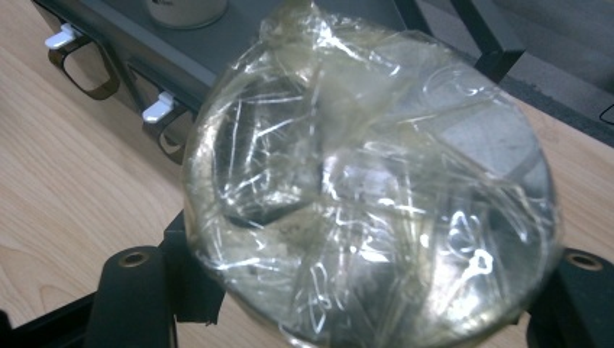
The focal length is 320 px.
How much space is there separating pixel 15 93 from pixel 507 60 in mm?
430

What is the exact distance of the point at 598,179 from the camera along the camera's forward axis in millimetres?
325

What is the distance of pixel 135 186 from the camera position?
11.01 inches

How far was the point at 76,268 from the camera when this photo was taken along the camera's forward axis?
242 millimetres

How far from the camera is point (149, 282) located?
0.205ft

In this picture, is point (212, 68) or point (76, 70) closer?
point (212, 68)

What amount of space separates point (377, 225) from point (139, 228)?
24.9 cm

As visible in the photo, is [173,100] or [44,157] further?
[44,157]

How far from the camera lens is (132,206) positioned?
0.270m

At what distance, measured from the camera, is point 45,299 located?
230mm

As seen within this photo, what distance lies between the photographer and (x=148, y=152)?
0.977 ft

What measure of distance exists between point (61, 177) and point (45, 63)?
0.156m

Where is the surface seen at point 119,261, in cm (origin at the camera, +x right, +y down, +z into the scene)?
(-4.1, 1.9, 6.9)

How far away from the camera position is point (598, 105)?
1.256 m

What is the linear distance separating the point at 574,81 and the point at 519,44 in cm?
159.1

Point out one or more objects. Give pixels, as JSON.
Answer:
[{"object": "foil-lidded jar", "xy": [369, 189]}]

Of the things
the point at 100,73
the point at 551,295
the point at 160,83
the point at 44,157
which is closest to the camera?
the point at 551,295

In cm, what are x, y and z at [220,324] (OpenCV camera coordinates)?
(-6.3, 11.0, 23.2)
